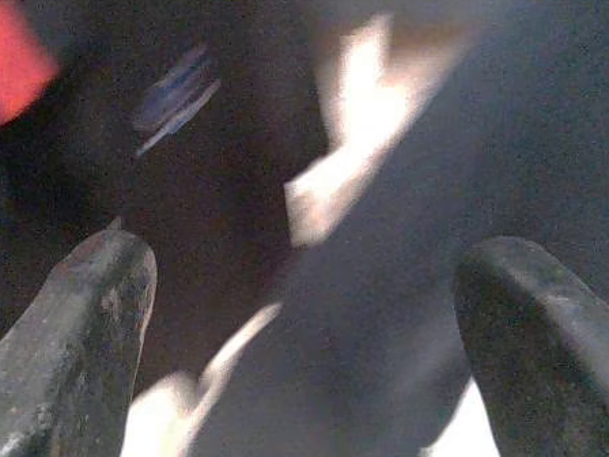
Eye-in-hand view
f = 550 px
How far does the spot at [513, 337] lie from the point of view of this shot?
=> ~8.4 cm
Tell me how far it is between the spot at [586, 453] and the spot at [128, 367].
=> ~6.4 cm
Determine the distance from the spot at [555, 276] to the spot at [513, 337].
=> ~1.1 cm
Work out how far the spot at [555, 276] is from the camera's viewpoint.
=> ~8.4 cm
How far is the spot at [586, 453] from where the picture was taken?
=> ~6.6 cm
